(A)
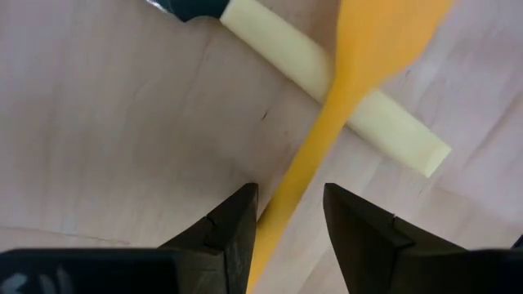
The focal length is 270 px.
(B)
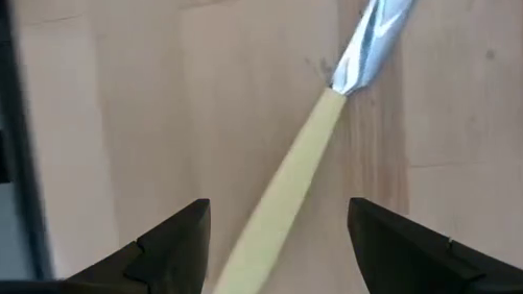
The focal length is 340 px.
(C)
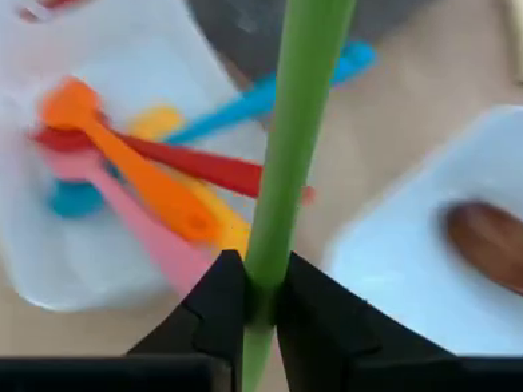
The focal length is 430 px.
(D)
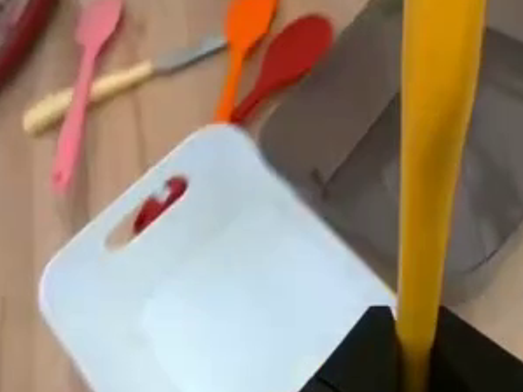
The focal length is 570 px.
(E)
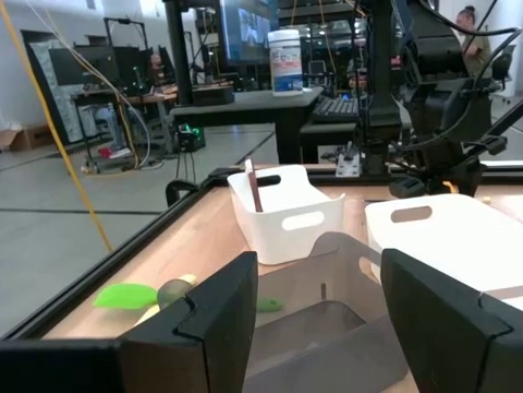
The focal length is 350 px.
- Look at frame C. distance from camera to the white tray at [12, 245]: 18 cm
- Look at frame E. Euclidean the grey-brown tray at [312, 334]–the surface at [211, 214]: 37 cm
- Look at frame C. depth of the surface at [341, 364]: 6 cm
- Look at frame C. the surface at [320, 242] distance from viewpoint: 27 cm
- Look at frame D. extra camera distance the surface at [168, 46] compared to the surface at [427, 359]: 39 cm
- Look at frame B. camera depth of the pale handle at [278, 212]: 15 cm
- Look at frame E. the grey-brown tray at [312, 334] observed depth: 35 cm
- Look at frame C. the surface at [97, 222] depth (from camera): 26 cm
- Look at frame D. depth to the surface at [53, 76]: 50 cm
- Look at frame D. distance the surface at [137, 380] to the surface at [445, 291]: 18 cm
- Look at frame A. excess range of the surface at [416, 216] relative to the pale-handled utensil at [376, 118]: 4 cm
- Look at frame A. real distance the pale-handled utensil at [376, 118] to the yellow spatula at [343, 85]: 2 cm
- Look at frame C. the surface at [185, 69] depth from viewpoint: 31 cm
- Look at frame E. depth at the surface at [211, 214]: 67 cm
